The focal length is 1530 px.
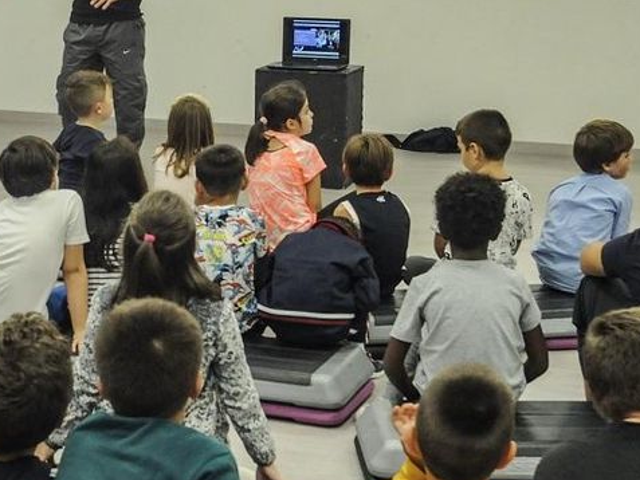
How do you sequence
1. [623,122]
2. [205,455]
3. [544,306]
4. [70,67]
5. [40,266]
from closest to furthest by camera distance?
[205,455] < [40,266] < [544,306] < [70,67] < [623,122]

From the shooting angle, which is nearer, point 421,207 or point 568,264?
point 568,264

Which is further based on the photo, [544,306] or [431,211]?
[431,211]

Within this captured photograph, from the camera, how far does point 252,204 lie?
5401mm

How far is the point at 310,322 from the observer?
4.70m

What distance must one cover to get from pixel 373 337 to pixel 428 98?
4.28 metres

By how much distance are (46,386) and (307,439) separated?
1.91 m

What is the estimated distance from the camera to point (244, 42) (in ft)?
31.0

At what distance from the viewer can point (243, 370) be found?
342cm

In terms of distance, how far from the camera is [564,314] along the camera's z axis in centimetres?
536

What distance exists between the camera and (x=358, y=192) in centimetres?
505

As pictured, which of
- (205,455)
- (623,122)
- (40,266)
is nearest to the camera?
(205,455)

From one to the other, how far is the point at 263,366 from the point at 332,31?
11.2 ft

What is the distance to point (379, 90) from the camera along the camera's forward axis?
9303 millimetres

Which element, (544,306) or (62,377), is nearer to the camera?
(62,377)

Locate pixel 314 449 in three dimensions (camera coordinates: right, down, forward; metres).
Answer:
(-0.02, 0.59, 4.32)

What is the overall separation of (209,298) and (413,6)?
5943mm

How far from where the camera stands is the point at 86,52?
23.9 ft

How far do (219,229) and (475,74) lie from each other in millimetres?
4861

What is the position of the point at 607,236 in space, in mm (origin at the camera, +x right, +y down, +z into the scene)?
(965, -12, 5354)

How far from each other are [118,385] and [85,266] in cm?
236

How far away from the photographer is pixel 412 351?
154 inches

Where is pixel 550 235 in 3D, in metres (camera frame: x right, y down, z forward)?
(0.80, -0.02, 5.52)
